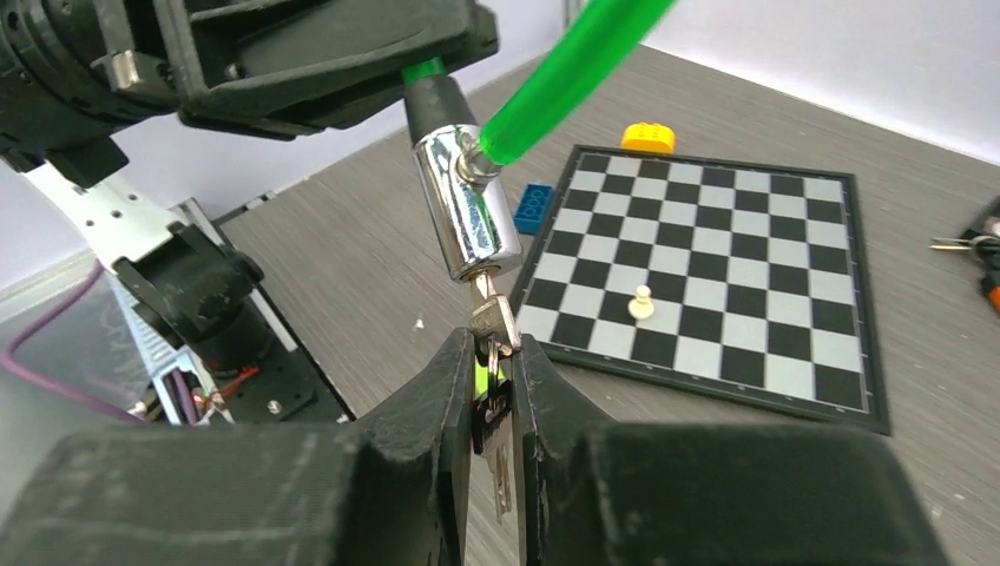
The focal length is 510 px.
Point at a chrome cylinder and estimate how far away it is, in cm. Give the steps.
Location: (469, 211)
Edges: (444, 128), (488, 271)
Size in pixels = √((488 − 444)² + (271 − 128)²) = 150 px
Actual size ≈ 4.1 cm
Depth = focal length × actual size ÷ size in pixels = 510 × 4.1 ÷ 150 = 13.9 cm
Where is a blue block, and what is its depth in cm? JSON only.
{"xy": [530, 217], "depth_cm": 56.4}
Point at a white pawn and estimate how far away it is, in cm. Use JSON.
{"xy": [640, 305], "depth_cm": 45.5}
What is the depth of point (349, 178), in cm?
68.6
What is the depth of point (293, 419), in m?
0.450
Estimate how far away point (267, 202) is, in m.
0.674
